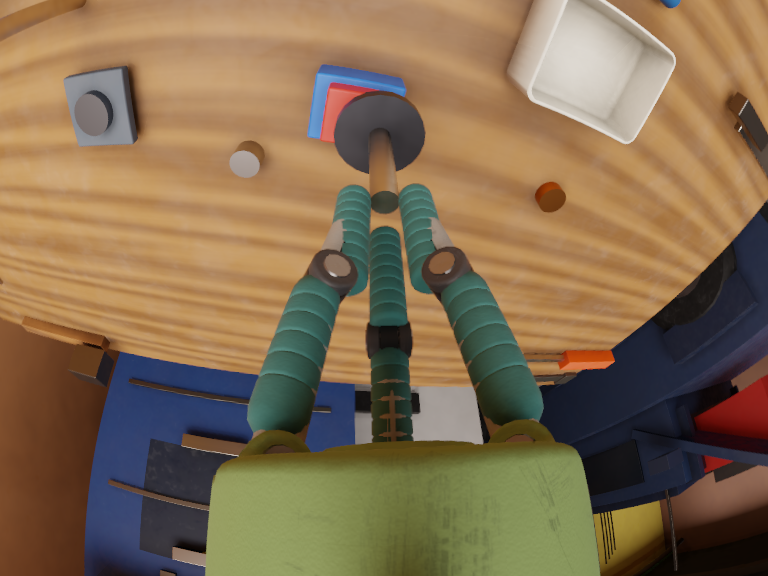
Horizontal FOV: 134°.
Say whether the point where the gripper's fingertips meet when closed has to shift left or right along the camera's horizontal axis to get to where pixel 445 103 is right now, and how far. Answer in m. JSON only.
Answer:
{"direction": "right", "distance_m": 0.046}

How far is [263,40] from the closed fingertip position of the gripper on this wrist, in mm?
176

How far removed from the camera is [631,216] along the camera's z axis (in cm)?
30.9

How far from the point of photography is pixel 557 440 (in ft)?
6.705

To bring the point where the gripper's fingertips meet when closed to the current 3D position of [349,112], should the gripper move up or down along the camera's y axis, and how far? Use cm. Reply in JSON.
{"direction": "up", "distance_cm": 6.7}

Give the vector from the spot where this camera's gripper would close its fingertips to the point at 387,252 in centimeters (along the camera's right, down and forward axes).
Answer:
(0.1, 1.0, 0.2)

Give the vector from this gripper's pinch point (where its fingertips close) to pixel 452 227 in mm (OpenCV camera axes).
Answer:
(69, -38, 198)

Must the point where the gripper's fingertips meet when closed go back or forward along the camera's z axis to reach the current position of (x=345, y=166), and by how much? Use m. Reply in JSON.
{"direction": "forward", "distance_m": 0.136}

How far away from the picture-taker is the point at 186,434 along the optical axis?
0.954 meters

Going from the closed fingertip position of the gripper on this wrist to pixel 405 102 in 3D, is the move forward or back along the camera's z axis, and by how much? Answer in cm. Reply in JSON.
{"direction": "forward", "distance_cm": 2.1}

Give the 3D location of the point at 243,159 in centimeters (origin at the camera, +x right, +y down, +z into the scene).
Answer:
(-11.2, -10.2, 23.1)

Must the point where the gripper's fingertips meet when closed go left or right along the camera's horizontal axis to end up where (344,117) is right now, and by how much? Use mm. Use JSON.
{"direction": "left", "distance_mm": 21}

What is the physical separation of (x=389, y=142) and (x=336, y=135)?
3.1 centimetres

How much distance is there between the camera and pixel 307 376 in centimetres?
6.7

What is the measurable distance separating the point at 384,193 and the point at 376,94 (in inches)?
2.55

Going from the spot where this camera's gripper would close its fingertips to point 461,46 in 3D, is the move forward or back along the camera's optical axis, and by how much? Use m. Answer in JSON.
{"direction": "forward", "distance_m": 0.055}

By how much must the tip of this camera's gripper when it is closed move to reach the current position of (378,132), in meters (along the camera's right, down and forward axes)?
(-0.003, -0.056, 0.028)

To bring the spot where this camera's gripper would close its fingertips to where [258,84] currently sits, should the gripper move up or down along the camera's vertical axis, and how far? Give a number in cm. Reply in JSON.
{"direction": "up", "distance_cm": 12.7}

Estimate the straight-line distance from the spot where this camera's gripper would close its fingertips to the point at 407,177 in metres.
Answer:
0.166
